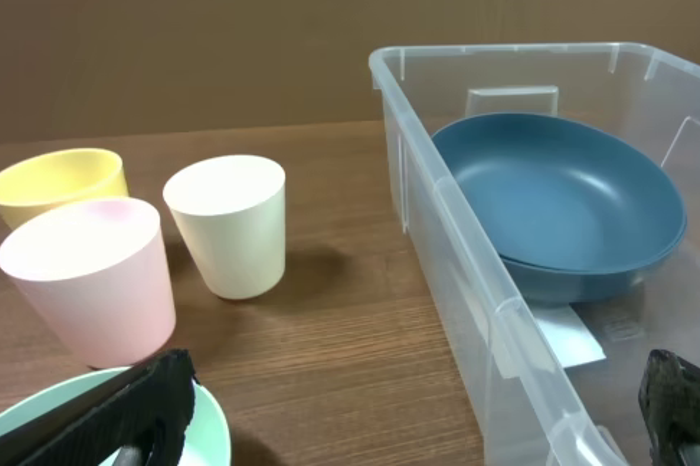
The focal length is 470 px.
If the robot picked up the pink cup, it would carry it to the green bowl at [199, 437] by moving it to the right in the frame.
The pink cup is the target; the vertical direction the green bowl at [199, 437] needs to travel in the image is up.
